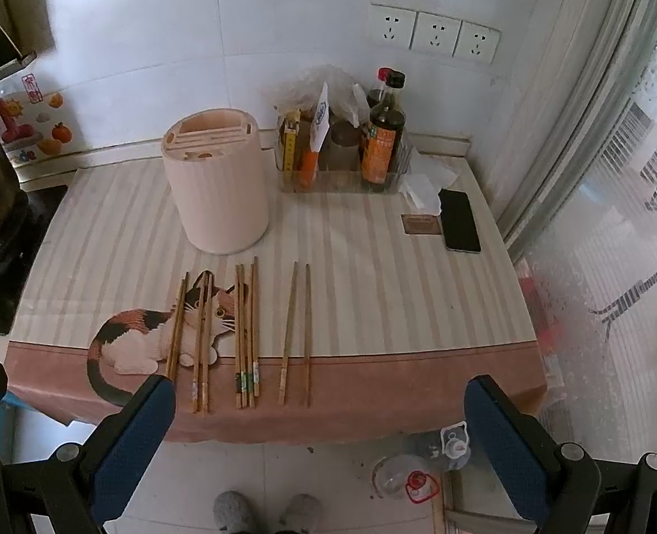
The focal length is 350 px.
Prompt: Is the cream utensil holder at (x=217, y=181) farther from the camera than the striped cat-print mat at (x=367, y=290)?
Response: No

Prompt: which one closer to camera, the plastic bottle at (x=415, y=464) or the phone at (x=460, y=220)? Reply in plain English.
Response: Closer: the phone

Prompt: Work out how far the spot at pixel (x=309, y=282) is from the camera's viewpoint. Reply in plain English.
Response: 23 in, roughly.

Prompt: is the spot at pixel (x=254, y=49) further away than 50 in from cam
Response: No

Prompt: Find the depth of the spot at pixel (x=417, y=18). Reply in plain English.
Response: 20 in or so.

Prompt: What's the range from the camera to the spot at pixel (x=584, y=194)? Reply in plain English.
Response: Roughly 21 in from the viewpoint.

